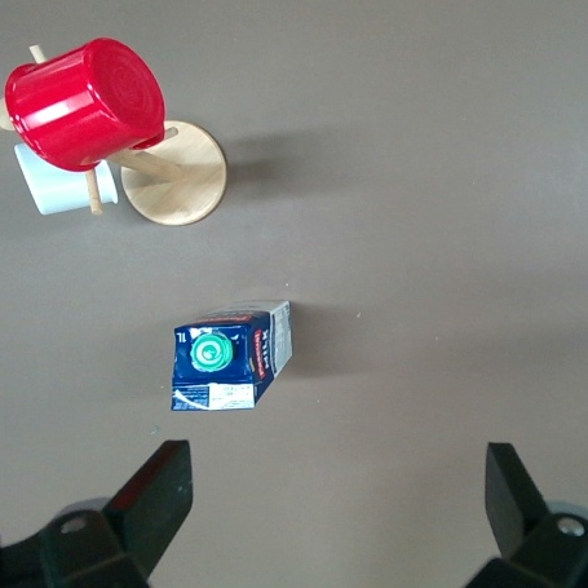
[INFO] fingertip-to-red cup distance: 278 mm.
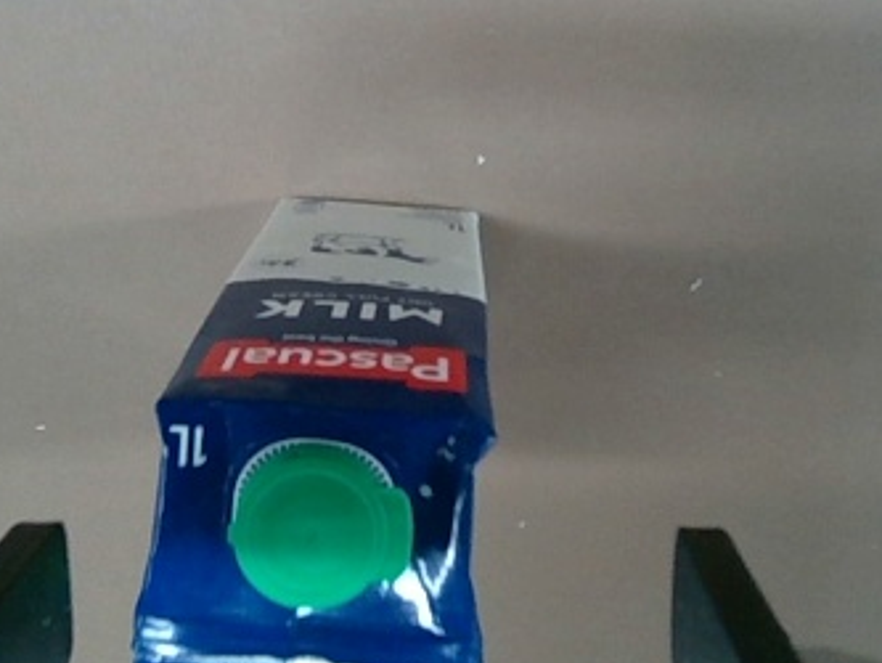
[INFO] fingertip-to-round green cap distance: 35 mm.
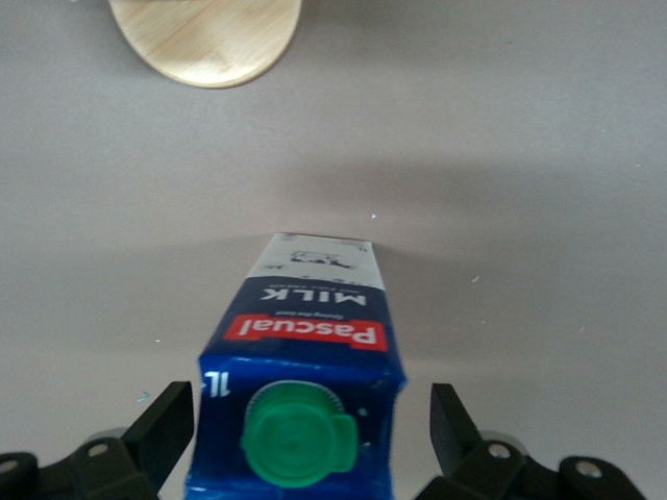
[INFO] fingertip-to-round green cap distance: 42 mm.
